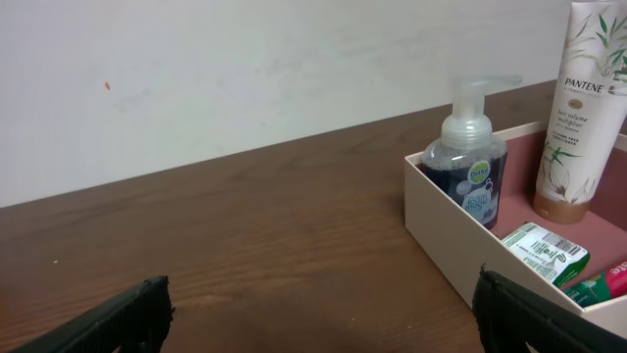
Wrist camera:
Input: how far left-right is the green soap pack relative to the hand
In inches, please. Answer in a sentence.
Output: The left/right displacement of the green soap pack relative to the tool tip is 7.9 inches right.
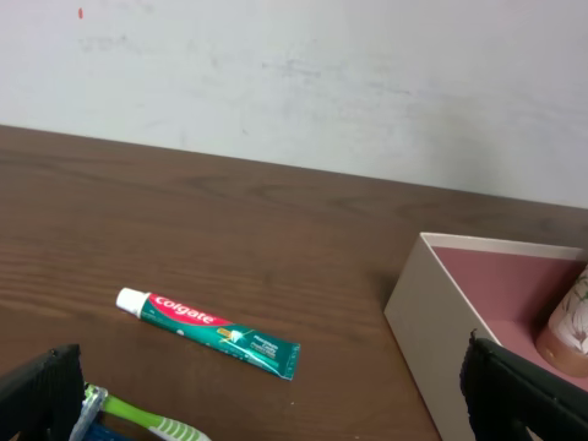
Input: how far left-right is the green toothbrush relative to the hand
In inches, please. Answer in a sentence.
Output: The left/right displacement of the green toothbrush relative to the tool tip is 2.9 inches left.
